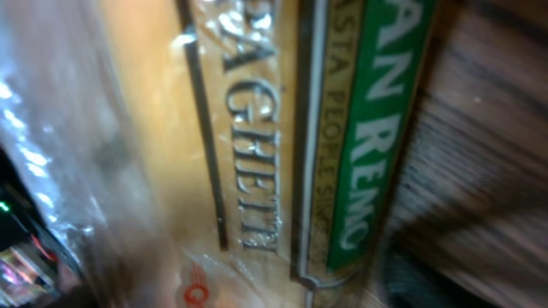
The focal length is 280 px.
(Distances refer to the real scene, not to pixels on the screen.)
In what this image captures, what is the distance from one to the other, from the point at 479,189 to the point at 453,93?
0.03 meters

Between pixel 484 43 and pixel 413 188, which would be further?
pixel 413 188

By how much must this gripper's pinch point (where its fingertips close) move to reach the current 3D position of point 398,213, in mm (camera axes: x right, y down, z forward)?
(41, -15, -7)

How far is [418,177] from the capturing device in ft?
0.26

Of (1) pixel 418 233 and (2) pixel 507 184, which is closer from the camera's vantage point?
(2) pixel 507 184

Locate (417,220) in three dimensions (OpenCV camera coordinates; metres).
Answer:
(0.045, 0.021, 0.086)

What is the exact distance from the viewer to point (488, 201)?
72 mm

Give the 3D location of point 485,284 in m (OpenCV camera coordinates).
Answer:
(0.065, 0.040, 0.084)

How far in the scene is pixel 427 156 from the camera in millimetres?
75

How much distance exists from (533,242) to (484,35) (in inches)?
2.16

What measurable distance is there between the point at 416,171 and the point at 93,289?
0.09 metres

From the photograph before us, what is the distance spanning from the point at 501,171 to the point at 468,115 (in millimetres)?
17

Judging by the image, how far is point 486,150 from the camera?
0.07 meters

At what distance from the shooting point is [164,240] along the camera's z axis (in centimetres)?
8.9

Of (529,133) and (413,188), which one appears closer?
(529,133)

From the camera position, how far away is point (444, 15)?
0.06 meters

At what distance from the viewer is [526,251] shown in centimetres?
7.3

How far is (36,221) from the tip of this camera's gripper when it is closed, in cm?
37.0

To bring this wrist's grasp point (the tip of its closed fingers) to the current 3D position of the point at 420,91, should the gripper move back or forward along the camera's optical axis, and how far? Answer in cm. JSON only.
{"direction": "back", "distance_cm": 2.7}

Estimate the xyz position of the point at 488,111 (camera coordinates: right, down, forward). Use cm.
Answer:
(4.9, -0.9, 6.3)

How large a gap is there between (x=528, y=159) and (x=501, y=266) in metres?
0.04

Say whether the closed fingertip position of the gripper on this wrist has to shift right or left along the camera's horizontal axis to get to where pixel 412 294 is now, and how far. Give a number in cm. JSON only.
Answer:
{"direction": "right", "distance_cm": 3.7}

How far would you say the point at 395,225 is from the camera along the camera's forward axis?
0.09m

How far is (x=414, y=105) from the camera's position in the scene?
0.231 ft
